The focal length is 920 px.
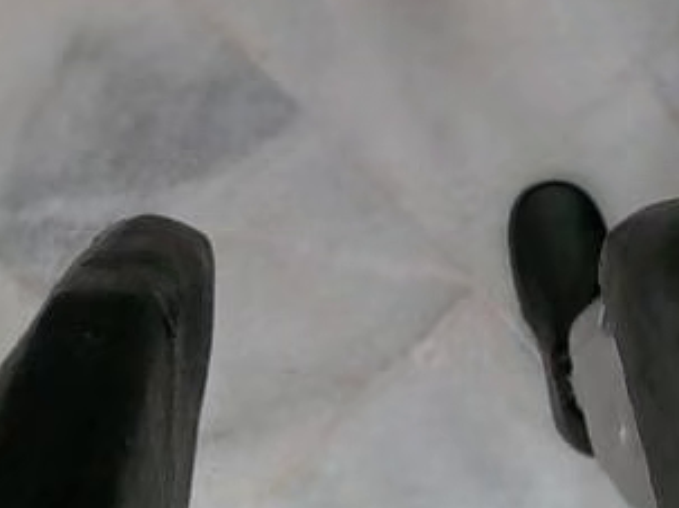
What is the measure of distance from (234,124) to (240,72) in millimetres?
38

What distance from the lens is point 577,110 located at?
0.637m

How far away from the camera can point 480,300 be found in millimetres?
657

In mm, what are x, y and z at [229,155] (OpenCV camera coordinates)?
(-80, -72, 666)

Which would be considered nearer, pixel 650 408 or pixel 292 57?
pixel 650 408

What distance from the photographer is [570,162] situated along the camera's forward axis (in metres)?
0.641

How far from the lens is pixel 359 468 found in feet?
2.232

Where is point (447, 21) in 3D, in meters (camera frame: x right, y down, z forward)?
(0.077, -0.166, 0.640)

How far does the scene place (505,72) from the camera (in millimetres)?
639

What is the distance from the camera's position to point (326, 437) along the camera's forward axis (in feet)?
2.233

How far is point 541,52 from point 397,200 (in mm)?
147

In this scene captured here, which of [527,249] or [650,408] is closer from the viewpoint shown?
[650,408]

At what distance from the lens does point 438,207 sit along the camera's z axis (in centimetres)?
65.3

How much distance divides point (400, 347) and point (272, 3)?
268 mm

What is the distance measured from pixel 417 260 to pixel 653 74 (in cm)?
21.2

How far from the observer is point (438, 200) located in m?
0.653

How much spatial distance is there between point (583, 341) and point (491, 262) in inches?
3.78

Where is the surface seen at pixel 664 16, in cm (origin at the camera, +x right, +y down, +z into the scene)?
(22.9, -16.7, 62.5)

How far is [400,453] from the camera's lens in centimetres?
67.6

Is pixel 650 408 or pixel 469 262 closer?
pixel 650 408

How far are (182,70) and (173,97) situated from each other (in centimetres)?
2.1
